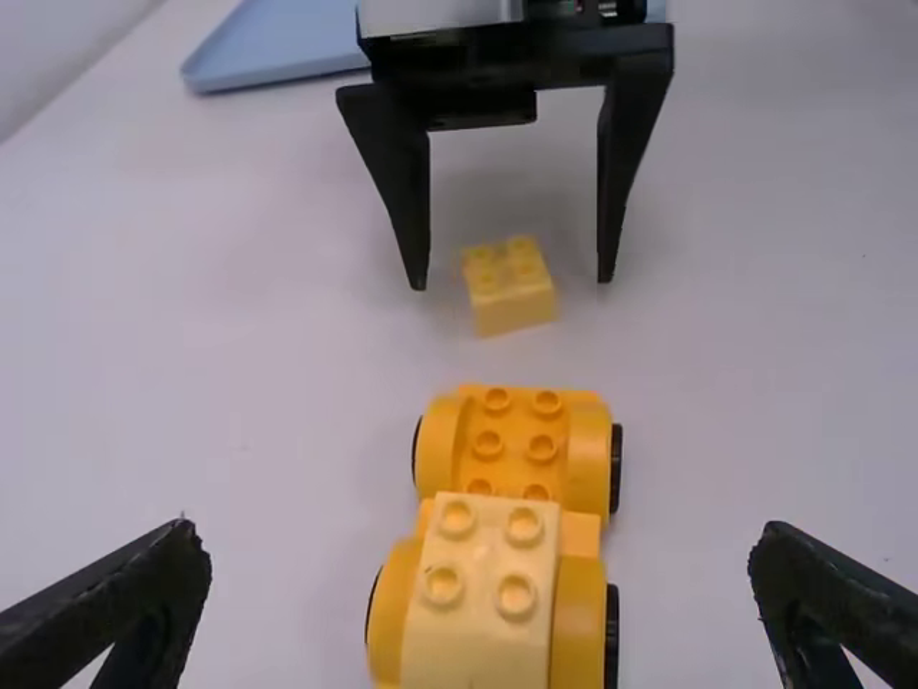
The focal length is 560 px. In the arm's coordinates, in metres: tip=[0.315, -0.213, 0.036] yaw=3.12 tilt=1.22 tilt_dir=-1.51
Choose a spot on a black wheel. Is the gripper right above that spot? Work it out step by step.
Black wheel: at (613, 652)
Going straight down, the gripper lands at: (509, 620)
Gap right in the picture: about 0.020 m
Gap up in the picture: about -0.003 m
Picture right, in the arm's axes = (cos(yaw), sin(yaw)) = (cos(3.12), sin(3.12)) = (-1.000, 0.022)
Picture up, in the arm's axes = (-sin(yaw), cos(yaw)) = (-0.022, -1.000)
Move = gap right * picture right + gap up * picture up = 0.020 * (-1.000, 0.022) + (-0.003) * (-0.022, -1.000) = (-0.020, 0.003) m
New position = tip + move = (0.315, -0.213) + (-0.020, 0.003) = (0.295, -0.210) m
Length of the move = sqrt((-0.020)^2 + 0.003^2) = 0.02022 m
Lined up (within 0.02 m)? 0.02022 >= 0.02, so no
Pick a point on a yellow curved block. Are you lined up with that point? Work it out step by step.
Yellow curved block: at (531, 444)
Going straight down, the gripper lands at: (509, 620)
Gap right in the picture: about 0.007 m
Gap up in the picture: about 0.054 m
Picture right, in the arm's axes = (cos(yaw), sin(yaw)) = (cos(3.12), sin(3.12)) = (-1.000, 0.022)
Picture up, in the arm's axes = (-sin(yaw), cos(yaw)) = (-0.022, -1.000)
Move = gap right * picture right + gap up * picture up = 0.007 * (-1.000, 0.022) + 0.054 * (-0.022, -1.000) = (-0.008, -0.054) m
New position = tip + move = (0.315, -0.213) + (-0.008, -0.054) = (0.307, -0.267) m
Length of the move = sqrt((-0.008)^2 + (-0.054)^2) = 0.055 m
Lined up (within 0.02 m)? 0.055 >= 0.02, so no
